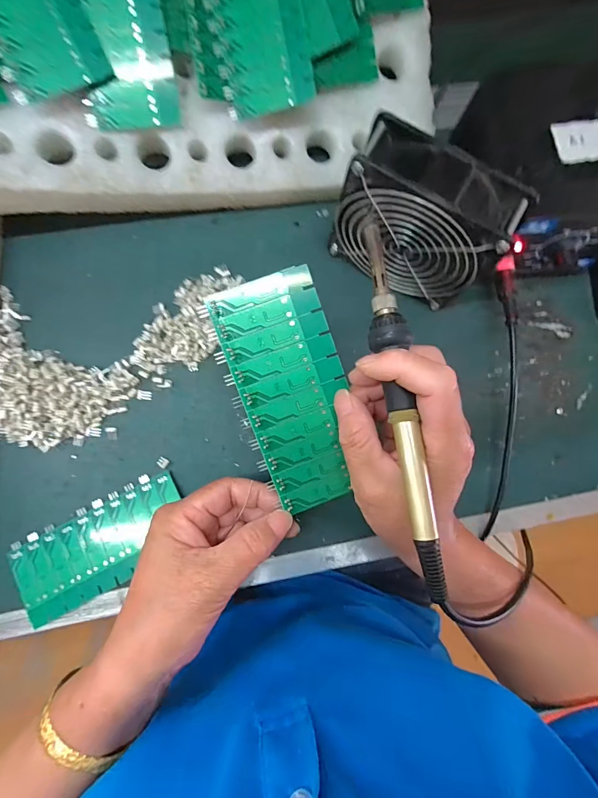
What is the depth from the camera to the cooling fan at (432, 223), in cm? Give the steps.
Edges: (350, 162), (509, 248)
True span across the view: about 14.1 cm
Apparent span = sqrt((509 - 350)^2 + (248 - 162)^2) = 181 px
Focal length: about 380 px
Depth = focal length * true span / apparent span = 380 * 14.1 / 181 = 29.6 cm
